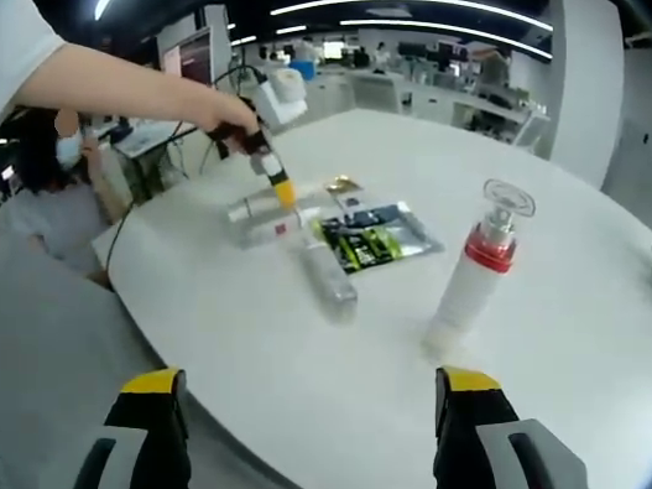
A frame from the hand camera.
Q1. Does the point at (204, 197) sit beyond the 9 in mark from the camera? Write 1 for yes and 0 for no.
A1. 1

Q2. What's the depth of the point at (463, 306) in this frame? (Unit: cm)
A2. Approximately 18.3 cm.

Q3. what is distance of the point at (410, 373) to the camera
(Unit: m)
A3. Approximately 0.216 m.

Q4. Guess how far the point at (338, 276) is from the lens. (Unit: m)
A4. Approximately 0.279 m.

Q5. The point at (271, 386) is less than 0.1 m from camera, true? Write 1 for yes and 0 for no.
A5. 0

